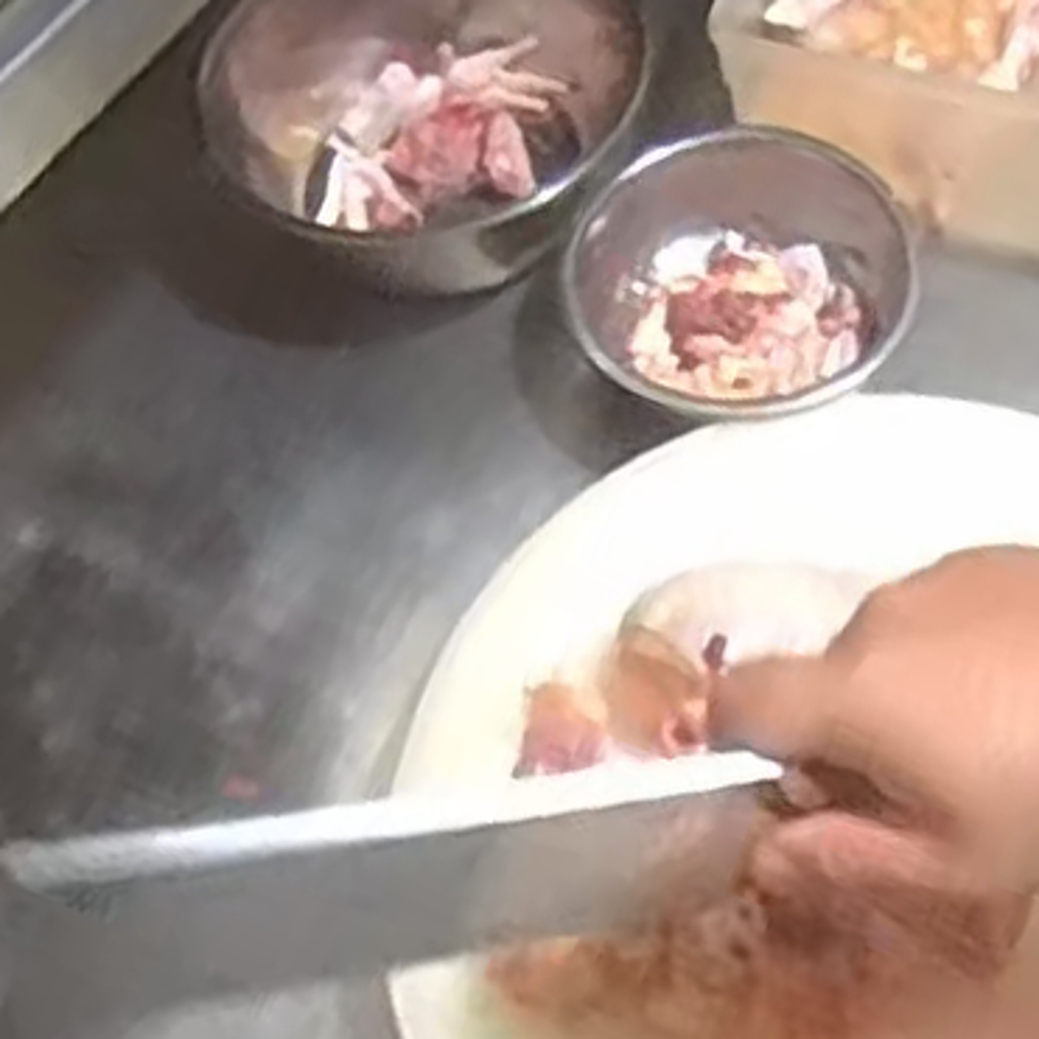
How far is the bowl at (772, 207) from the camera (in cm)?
83.6
